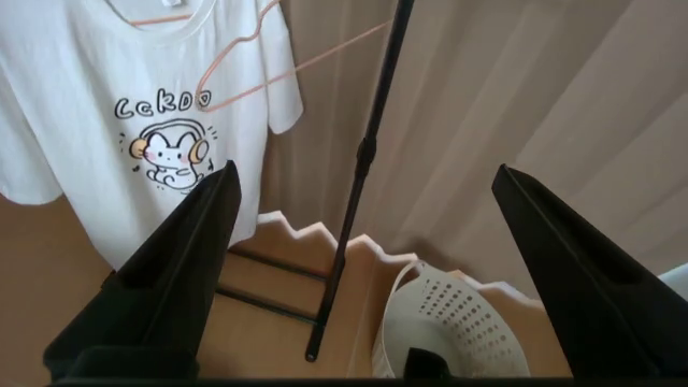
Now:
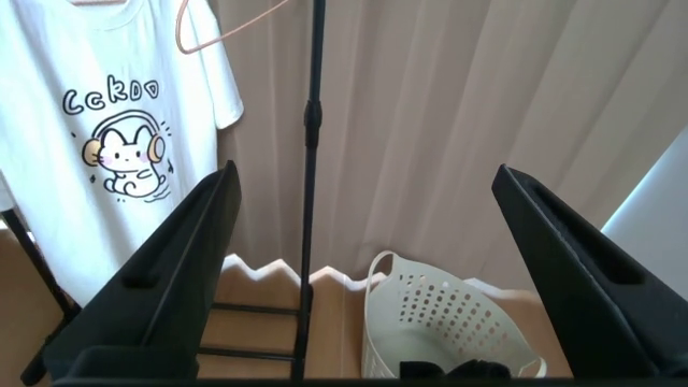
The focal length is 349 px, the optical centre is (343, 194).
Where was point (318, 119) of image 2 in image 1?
[372, 154]
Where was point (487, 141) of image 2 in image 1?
[555, 176]
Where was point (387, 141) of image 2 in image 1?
[445, 154]
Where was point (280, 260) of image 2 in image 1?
[320, 223]
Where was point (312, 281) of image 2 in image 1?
[347, 248]
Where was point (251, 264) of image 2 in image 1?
[292, 224]
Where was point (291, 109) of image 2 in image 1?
[353, 105]
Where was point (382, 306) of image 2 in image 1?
[403, 301]
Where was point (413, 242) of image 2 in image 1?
[451, 243]
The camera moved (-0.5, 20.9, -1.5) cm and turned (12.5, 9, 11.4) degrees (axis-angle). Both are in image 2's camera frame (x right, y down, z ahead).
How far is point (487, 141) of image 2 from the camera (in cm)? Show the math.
Match in image 1: (555, 176)
Lens distortion: small
With the camera's turn undone = (555, 176) rotated by (-12.5, -9, -11.4) degrees = (486, 217)
Disparity in y = 217 − 141 = 76 px
Pixels from centre = 217 − 194 = 23 px
Depth = (focal length × move down − pixels from centre × move ahead) / disparity = (349 × 20.9 − 23 × (-1.5)) / 76 = (7294.1 − (-34.5)) / 76 = 7328.6 / 76 = 96.4 cm
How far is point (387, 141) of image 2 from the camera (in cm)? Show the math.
Match in image 1: (445, 154)
Lens distortion: small
With the camera's turn undone = (445, 154) rotated by (-12.5, -9, -11.4) degrees = (385, 217)
Disparity in y = 217 − 141 = 76 px
Pixels from centre = 217 − 194 = 23 px
Depth = (focal length × move down − pixels from centre × move ahead) / disparity = (349 × 20.9 − 23 × (-1.5)) / 76 = (7294.1 − (-34.5)) / 76 = 7328.6 / 76 = 96.4 cm
